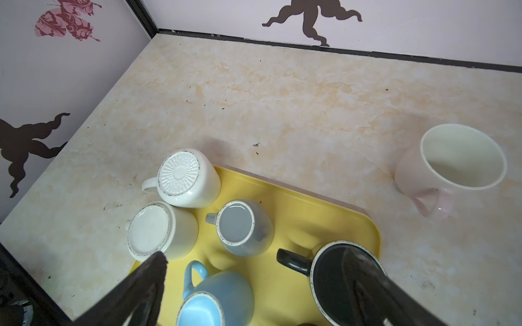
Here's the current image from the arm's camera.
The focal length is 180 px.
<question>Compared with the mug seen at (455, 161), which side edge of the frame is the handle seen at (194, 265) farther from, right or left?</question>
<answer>right</answer>
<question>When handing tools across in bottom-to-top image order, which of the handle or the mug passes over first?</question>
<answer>the handle</answer>
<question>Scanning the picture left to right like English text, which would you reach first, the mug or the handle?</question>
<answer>the handle</answer>
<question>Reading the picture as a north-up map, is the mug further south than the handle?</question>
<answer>no</answer>
